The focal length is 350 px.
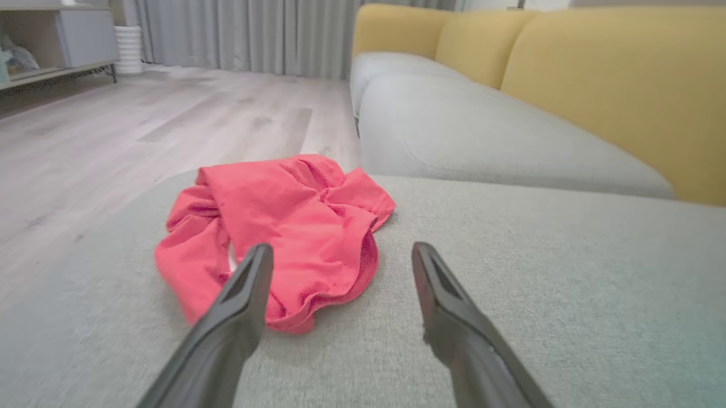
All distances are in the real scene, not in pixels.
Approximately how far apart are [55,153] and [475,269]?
5.651 ft

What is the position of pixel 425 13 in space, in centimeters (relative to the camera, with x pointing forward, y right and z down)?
(266.0, 45.7, -139.4)

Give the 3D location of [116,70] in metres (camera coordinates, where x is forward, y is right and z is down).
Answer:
(2.685, -1.949, -1.066)

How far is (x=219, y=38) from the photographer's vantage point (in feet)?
11.165

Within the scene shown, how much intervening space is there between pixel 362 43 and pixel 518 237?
2717 millimetres

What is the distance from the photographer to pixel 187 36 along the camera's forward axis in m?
3.365

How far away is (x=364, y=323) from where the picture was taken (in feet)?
0.727

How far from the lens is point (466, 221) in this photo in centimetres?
35.5

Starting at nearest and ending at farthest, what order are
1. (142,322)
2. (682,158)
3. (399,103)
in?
(142,322) < (682,158) < (399,103)

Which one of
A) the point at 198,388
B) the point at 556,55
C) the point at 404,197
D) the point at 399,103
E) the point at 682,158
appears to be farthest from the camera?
the point at 556,55

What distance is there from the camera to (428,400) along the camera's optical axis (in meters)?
0.182

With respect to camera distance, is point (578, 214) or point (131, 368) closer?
point (131, 368)

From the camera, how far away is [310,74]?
362.4 cm

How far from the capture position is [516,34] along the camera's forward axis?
62.32 inches

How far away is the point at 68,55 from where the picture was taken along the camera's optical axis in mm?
1993

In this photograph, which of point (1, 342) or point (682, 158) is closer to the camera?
point (1, 342)

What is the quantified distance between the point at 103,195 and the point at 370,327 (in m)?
1.236

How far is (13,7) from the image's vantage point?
5.461 feet

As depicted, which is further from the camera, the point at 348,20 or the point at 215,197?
the point at 348,20

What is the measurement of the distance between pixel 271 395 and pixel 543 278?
0.731ft

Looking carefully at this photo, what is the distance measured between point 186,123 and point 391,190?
1.756 metres

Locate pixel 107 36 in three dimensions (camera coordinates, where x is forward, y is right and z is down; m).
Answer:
(2.313, -1.745, -1.151)

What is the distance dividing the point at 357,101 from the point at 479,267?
1676mm
